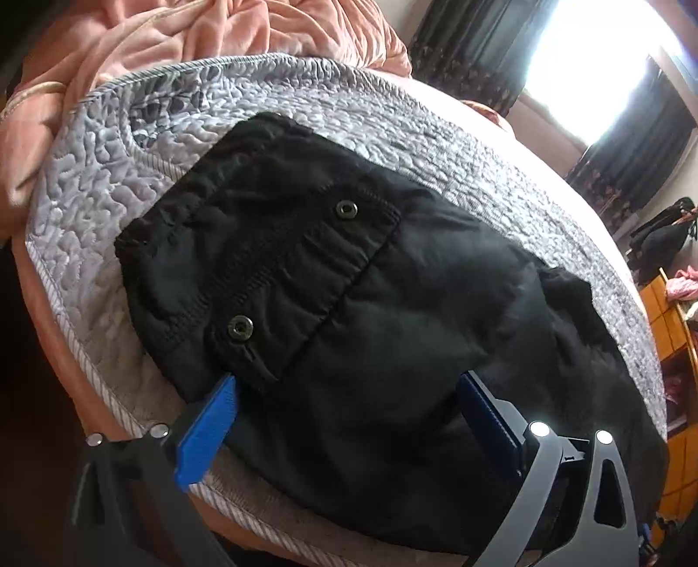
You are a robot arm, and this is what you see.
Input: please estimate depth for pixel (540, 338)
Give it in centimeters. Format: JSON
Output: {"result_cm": 14.2}
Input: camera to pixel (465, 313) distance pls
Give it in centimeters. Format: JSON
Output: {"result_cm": 13.3}
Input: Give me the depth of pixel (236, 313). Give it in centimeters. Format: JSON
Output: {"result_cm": 11.4}
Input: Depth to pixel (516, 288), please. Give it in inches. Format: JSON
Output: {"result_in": 5.9}
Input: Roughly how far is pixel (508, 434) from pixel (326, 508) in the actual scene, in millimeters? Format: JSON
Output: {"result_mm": 81}
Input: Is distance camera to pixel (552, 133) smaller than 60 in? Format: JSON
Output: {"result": false}
